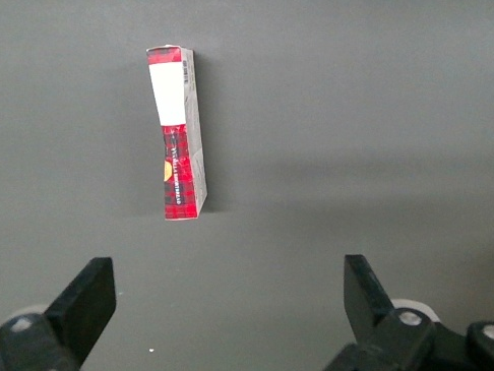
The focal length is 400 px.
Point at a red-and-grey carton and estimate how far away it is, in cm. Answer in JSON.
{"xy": [178, 131], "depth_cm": 46.5}
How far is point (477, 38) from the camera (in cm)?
51.1
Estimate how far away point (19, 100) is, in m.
0.524
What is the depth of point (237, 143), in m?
0.538
